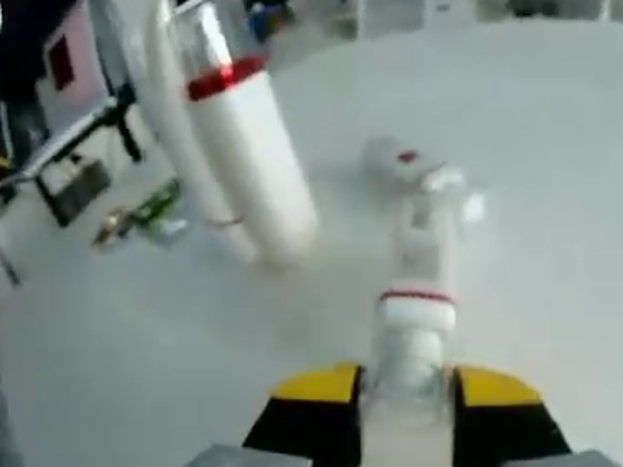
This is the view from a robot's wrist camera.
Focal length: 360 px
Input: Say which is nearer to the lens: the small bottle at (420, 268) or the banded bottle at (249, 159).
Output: The small bottle
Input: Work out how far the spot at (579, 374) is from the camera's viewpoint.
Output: 11.0 centimeters
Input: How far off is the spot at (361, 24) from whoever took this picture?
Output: 151.3 centimeters
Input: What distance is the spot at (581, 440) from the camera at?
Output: 9.0 centimeters
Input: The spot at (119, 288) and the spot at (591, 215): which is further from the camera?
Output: The spot at (119, 288)
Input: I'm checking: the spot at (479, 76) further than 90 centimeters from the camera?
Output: No
